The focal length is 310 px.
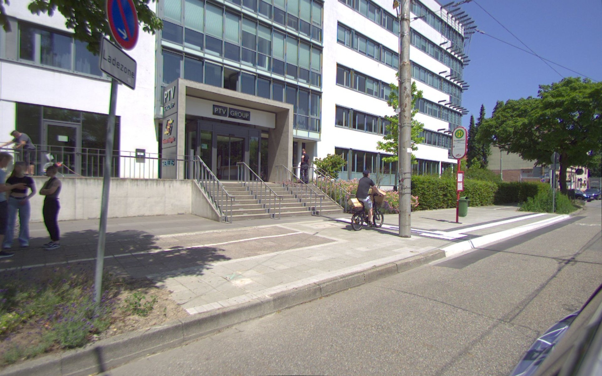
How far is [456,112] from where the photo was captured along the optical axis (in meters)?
37.9

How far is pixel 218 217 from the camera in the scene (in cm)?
1045

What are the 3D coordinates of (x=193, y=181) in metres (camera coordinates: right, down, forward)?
(-4.00, -0.10, 12.01)

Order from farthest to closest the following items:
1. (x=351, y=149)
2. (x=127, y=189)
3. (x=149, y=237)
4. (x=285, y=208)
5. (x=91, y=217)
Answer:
(x=351, y=149), (x=285, y=208), (x=127, y=189), (x=91, y=217), (x=149, y=237)

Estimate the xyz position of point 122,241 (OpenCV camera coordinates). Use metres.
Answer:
(-3.83, 1.21, 6.82)

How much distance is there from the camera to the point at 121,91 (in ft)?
10.5

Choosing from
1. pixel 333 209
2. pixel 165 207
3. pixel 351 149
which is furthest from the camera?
pixel 351 149

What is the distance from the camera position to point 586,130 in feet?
71.3

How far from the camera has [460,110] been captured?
3808cm

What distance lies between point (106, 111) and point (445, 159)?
1326 inches

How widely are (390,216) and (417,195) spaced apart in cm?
385

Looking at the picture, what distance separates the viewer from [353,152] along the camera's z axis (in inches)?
1195

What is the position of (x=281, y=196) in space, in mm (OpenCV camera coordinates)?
(-580, 421, 11355)

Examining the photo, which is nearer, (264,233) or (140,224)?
(264,233)

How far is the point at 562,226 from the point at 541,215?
306 centimetres

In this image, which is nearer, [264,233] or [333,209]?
[264,233]

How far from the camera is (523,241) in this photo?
28.8 ft

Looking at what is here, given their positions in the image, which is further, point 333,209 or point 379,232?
point 333,209

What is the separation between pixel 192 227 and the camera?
346 inches

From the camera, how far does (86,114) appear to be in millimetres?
15493

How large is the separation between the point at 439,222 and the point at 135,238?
9861 millimetres

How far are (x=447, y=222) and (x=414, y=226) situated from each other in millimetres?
1993

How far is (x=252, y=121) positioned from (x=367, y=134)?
40.3 ft
